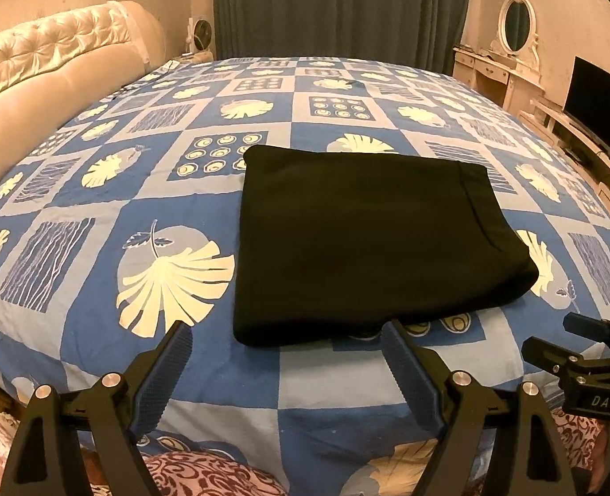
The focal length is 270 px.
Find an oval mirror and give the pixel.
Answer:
(516,25)

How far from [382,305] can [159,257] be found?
20.4 cm

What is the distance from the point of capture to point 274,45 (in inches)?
86.93

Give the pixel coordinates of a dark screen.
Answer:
(604, 100)

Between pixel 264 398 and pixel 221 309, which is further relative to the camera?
pixel 221 309

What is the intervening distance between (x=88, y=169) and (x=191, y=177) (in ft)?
0.850

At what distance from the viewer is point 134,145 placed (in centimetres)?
42.6

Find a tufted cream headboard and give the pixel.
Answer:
(33,69)

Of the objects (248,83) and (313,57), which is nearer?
(248,83)

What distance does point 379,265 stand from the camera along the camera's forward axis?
0.203 metres

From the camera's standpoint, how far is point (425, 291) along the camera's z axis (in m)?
0.189

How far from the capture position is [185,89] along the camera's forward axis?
71.0 cm

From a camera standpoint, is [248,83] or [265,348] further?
[248,83]

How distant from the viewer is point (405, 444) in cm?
13.8

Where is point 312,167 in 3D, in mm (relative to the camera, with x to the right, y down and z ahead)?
(8, -84, 276)

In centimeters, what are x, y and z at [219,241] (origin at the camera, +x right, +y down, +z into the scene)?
(-8.2, -0.6, 25.3)

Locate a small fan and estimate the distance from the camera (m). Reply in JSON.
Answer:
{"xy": [202, 36], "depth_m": 1.818}

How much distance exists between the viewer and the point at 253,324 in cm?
17.1

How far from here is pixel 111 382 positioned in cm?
6.0

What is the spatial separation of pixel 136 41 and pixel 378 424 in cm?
181.1

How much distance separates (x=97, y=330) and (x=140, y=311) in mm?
47
